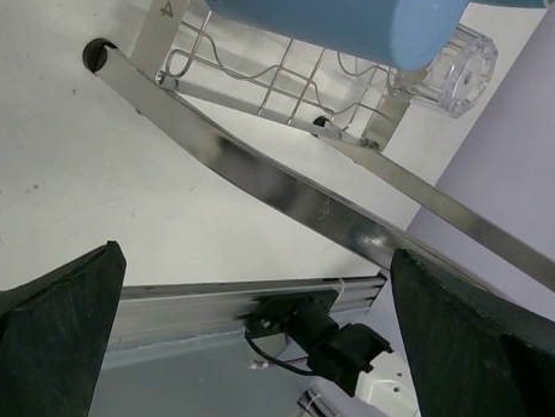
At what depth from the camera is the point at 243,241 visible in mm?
535

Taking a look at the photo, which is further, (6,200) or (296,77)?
(296,77)

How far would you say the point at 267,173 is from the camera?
0.226 m

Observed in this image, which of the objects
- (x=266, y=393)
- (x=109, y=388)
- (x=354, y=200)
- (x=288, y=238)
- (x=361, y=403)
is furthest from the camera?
(x=361, y=403)

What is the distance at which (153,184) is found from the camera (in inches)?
15.70

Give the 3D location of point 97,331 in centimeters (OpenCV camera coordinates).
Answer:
(-4.9, 3.3, 12.8)

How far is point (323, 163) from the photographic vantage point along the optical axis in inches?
22.07

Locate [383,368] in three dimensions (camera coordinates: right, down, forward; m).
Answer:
(0.135, 0.203, 0.607)

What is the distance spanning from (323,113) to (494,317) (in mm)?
434

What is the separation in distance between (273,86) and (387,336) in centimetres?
66.6

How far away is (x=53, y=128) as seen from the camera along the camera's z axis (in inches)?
12.28

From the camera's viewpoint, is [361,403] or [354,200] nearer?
[354,200]

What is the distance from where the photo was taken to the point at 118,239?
16.03 inches

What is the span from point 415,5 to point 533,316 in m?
0.150

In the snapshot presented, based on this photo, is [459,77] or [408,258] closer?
[408,258]

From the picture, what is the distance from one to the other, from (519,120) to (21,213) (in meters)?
0.788

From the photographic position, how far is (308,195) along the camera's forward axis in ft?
0.734

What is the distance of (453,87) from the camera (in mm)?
365

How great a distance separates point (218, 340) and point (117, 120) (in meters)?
0.365

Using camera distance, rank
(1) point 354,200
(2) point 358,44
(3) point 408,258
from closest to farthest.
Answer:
1. (3) point 408,258
2. (2) point 358,44
3. (1) point 354,200

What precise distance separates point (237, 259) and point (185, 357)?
0.147 meters

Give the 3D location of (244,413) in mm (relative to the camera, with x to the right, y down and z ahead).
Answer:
(-58, 361, 835)

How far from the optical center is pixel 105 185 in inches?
14.44
